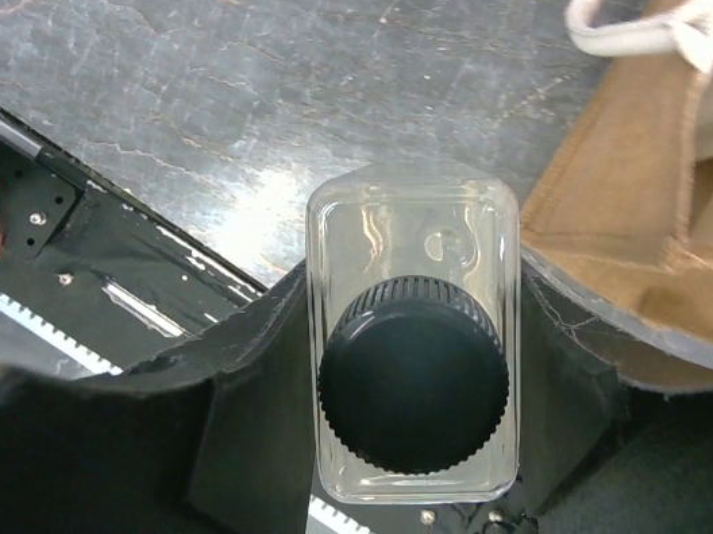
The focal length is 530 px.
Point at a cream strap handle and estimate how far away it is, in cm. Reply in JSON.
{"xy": [696, 28], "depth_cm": 19.3}
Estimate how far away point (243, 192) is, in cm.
43.2
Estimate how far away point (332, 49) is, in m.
0.437
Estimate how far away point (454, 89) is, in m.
0.438
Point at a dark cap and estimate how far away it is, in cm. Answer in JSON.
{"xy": [413, 371], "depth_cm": 10.1}
